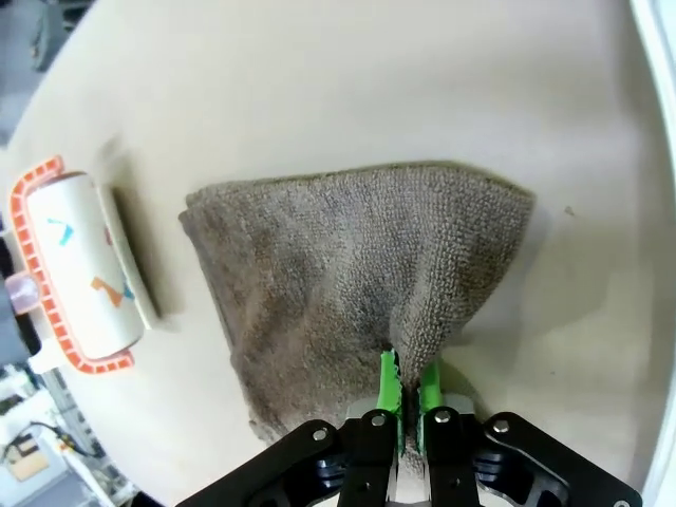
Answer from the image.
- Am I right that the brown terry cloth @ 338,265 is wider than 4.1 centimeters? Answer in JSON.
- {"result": true}
